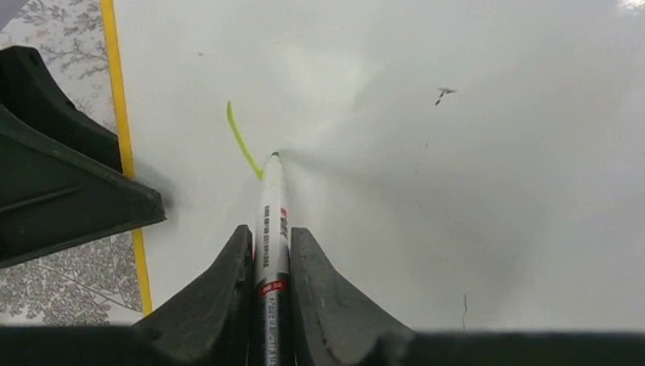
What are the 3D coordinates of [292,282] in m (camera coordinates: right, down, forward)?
(-0.007, 0.021, 0.113)

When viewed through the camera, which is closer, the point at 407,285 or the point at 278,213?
the point at 278,213

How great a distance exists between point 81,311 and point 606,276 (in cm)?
34.0

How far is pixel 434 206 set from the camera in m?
0.203

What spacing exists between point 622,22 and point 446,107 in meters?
0.058

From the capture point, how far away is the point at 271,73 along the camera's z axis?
0.198 metres

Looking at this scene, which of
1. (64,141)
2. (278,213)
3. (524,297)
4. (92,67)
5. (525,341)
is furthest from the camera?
(92,67)

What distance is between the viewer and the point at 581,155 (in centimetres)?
18.8

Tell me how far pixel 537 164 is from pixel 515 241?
0.099 ft

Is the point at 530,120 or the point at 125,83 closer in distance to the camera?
the point at 530,120

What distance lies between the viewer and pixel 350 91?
7.62 inches

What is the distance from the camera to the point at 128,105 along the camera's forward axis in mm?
221

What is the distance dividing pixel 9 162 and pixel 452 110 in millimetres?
175

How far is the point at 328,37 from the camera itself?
188 mm

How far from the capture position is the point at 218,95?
207 millimetres

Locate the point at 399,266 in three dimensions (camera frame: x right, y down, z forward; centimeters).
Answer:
(3.0, 3.4, 21.4)

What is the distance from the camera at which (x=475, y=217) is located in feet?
0.660

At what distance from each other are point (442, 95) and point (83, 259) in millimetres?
326

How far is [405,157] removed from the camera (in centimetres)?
19.9

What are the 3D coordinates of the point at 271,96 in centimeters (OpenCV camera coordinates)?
(-2.0, -3.3, 20.1)

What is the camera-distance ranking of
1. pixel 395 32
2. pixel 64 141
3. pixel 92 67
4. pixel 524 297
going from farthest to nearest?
1. pixel 92 67
2. pixel 64 141
3. pixel 524 297
4. pixel 395 32

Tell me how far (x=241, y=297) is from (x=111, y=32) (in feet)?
0.516

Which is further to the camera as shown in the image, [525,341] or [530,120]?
[530,120]
